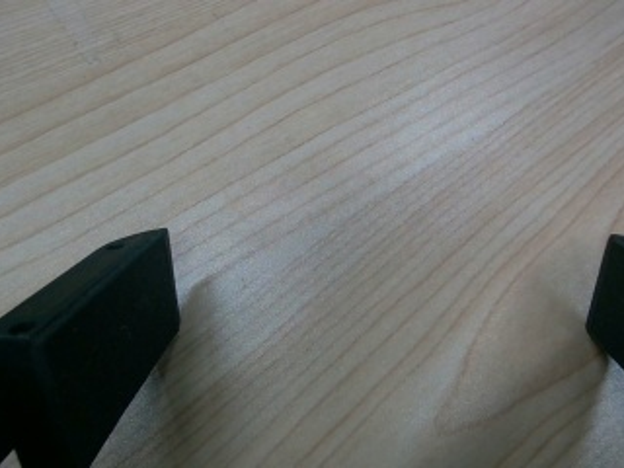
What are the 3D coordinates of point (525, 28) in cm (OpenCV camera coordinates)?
(7.0, -6.7, 13.2)

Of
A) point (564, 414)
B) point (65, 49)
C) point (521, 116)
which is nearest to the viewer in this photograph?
point (564, 414)

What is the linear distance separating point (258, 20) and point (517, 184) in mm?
98

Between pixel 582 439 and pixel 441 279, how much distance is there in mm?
44

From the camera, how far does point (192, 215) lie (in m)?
0.11

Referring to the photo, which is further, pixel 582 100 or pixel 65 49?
pixel 65 49

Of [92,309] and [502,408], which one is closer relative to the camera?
[92,309]

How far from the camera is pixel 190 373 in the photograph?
0.10m

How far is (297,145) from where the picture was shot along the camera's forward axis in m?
0.12

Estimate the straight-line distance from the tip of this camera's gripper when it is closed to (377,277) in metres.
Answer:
0.01

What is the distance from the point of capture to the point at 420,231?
0.347ft

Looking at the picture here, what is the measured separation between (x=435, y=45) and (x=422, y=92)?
2.0cm

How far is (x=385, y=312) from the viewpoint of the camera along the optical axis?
98 millimetres

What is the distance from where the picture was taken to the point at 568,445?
0.273ft

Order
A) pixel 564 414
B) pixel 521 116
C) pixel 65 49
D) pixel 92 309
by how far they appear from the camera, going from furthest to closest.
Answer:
pixel 65 49, pixel 521 116, pixel 564 414, pixel 92 309

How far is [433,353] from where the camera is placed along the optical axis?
93mm

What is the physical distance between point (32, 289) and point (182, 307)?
3.8cm

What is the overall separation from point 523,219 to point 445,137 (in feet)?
0.10

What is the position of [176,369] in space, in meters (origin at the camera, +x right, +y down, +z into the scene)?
(-0.030, 0.030, 0.097)

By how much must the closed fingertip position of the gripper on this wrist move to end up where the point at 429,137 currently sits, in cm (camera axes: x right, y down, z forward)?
(1.5, -3.5, 0.5)

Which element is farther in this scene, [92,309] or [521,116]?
[521,116]

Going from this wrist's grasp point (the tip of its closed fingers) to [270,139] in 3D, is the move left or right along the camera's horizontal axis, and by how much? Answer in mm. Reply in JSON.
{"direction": "left", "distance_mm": 30}

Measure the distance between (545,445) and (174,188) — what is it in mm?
107

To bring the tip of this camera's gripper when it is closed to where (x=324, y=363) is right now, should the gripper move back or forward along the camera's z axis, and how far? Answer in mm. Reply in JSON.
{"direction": "back", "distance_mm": 18}

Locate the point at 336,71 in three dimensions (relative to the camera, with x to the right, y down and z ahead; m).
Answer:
(0.008, -0.050, 0.130)

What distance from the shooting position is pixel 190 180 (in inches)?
4.60

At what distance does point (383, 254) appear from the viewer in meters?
0.10
